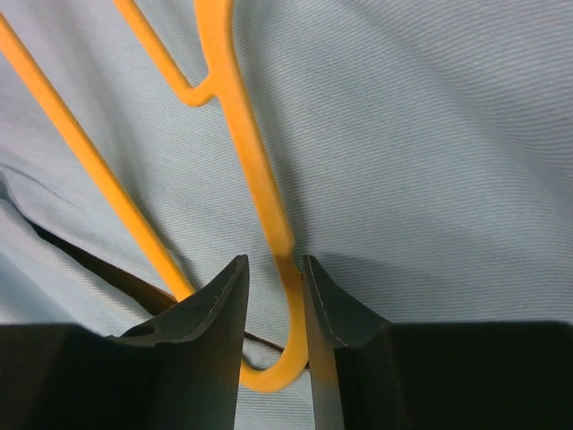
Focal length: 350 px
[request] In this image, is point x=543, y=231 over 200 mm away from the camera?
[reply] nope
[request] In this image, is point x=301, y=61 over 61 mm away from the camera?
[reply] yep
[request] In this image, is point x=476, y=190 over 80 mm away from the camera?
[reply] yep
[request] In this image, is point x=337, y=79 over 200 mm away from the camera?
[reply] nope
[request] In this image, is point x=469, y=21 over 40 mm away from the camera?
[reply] yep
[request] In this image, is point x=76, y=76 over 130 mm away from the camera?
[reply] yep
